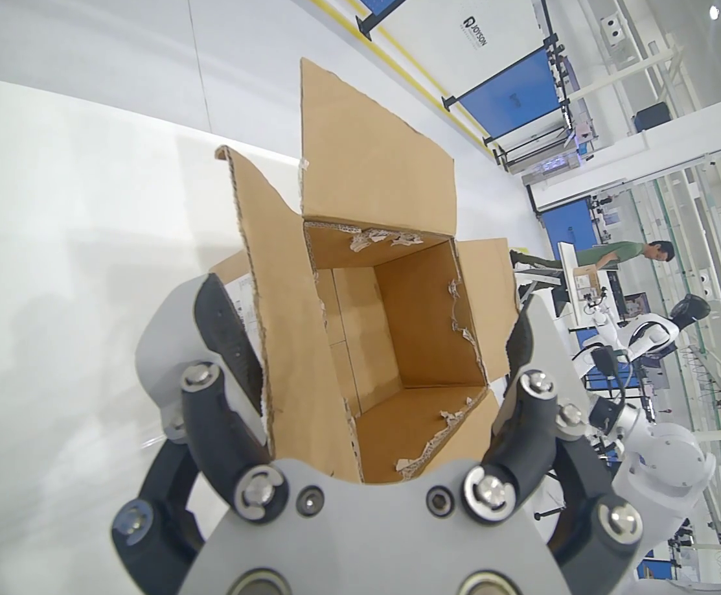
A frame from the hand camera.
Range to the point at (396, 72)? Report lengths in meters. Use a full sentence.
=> The point at (396, 72) appears at a camera distance of 2.238 m.
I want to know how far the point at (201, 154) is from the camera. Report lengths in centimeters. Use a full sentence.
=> The estimated depth of the point at (201, 154) from the camera is 36.7 cm.
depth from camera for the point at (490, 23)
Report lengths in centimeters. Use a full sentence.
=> Along the camera's viewing axis, the point at (490, 23) is 208.7 cm out.
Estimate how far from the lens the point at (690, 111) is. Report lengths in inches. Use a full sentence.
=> The camera sees the point at (690, 111) at a depth of 152.1 in.
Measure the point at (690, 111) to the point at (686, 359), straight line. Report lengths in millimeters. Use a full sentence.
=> The estimated distance from the point at (686, 359) to the point at (690, 111) is 3805 mm.
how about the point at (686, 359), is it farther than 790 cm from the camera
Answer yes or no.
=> No.
